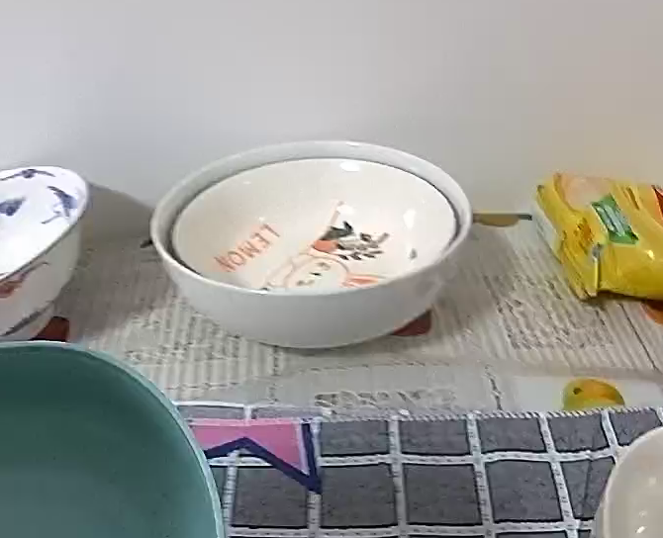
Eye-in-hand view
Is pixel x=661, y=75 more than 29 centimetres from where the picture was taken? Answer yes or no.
yes

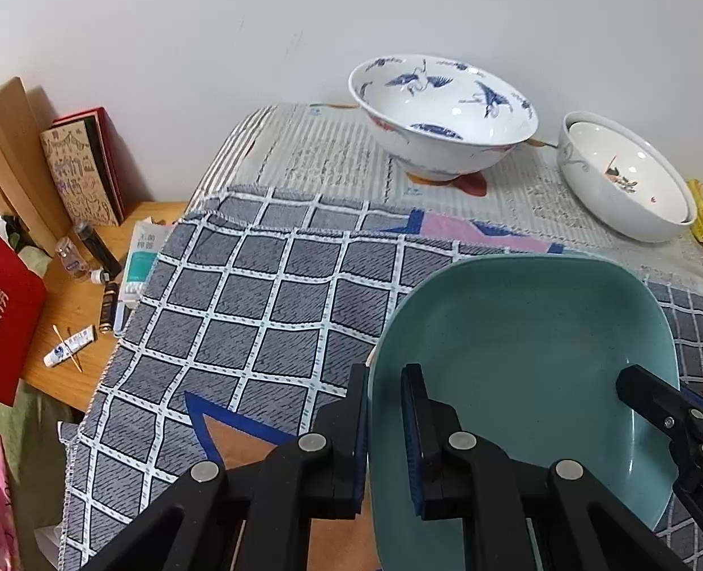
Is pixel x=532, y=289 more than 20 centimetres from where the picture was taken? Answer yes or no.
no

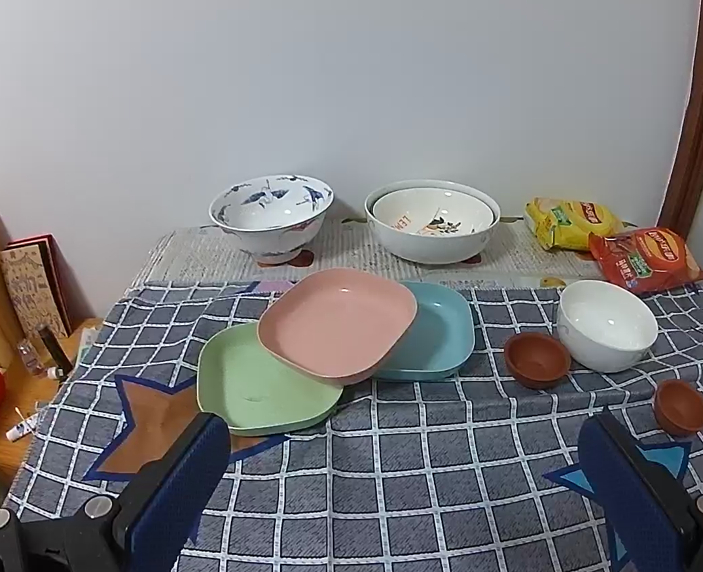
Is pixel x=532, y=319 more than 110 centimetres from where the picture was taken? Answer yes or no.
no

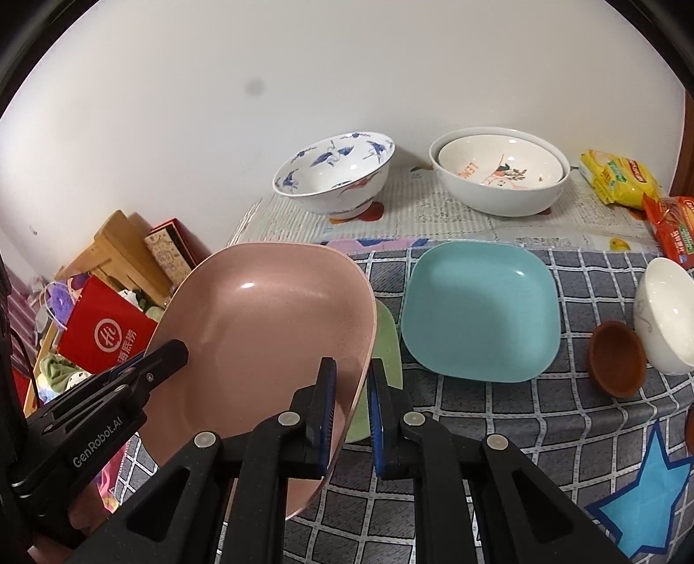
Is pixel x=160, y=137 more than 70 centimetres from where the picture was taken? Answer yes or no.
no

